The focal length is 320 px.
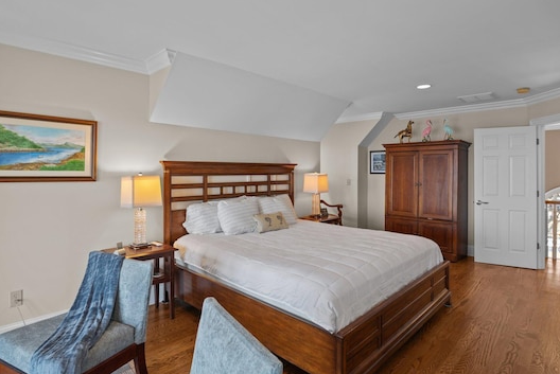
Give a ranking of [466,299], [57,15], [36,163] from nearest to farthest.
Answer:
[57,15]
[36,163]
[466,299]

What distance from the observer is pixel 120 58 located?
3038 millimetres

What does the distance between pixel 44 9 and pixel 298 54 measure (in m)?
1.94

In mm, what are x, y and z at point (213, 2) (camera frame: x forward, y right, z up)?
(2042, -428, 1191)

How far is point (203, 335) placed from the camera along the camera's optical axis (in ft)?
4.09

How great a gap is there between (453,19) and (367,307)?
6.92ft

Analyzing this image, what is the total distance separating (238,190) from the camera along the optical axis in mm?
4257

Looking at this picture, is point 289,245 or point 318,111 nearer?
point 289,245

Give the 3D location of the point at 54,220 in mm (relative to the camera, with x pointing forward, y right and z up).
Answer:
(2788, -1951, -292)

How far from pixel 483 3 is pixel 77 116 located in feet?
10.8

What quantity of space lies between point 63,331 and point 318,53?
2772 mm

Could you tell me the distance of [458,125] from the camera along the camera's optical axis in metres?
5.30

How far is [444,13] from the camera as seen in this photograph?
85.9 inches

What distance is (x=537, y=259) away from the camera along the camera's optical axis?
4.52 meters

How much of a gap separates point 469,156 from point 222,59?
425 centimetres

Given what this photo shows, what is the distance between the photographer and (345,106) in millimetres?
4925

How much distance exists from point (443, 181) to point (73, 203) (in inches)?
188

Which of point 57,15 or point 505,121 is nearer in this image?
point 57,15

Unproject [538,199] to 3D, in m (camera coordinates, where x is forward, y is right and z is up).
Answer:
(4.50, 3.58, -0.17)

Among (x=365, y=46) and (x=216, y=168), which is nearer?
(x=365, y=46)

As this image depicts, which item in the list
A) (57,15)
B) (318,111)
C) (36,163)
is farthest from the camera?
(318,111)

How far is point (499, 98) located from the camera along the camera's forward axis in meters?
4.54

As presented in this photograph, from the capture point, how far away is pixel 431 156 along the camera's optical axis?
5015 mm
